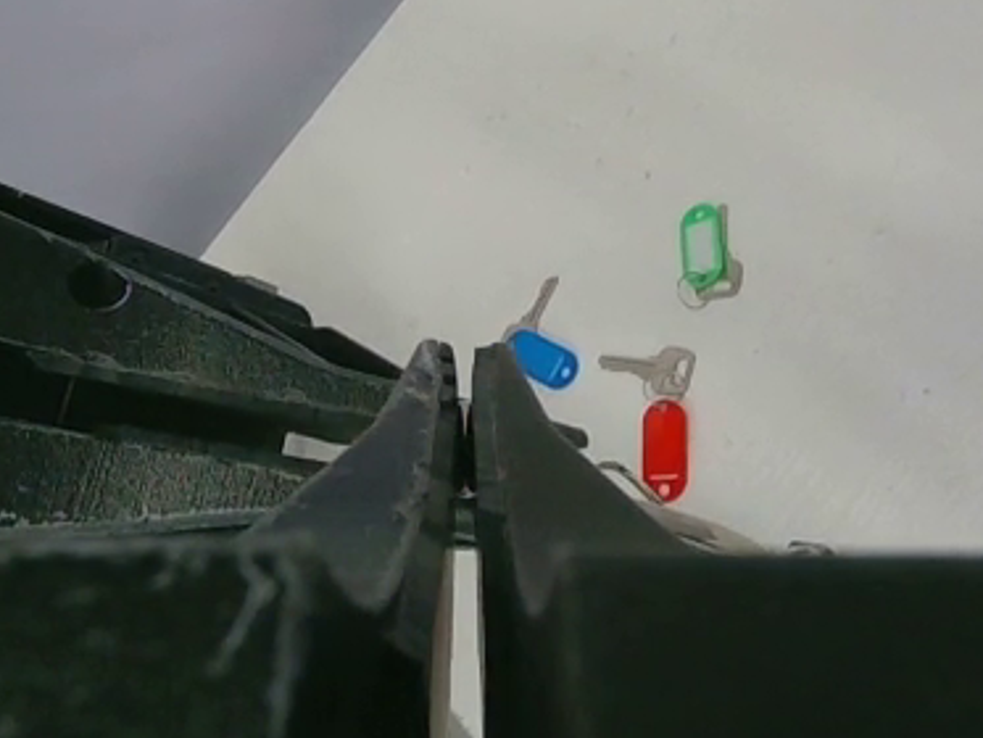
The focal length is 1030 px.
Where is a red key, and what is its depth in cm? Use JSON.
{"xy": [665, 473], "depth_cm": 47.8}
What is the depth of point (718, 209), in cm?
53.4
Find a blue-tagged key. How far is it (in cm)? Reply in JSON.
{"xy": [546, 362], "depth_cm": 54.6}
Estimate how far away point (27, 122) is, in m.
0.717
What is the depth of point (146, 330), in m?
0.162
